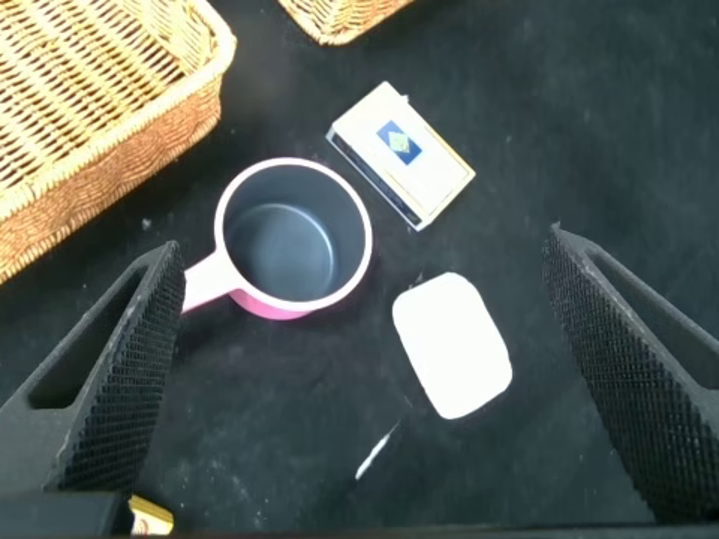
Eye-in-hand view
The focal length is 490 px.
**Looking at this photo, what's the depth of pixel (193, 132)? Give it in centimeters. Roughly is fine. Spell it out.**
Twenty-nine centimetres.

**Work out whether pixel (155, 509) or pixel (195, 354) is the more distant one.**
Pixel (195, 354).

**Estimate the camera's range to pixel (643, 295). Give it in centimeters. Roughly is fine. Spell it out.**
Ten centimetres.

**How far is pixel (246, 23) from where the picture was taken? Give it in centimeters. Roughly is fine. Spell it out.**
Thirty-four centimetres.

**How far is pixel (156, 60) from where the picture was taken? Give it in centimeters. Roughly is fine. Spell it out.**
Thirty-one centimetres.

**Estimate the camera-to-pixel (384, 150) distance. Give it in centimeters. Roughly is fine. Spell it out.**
Thirty-three centimetres.

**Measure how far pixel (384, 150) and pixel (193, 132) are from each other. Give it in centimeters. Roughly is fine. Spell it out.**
Thirteen centimetres.

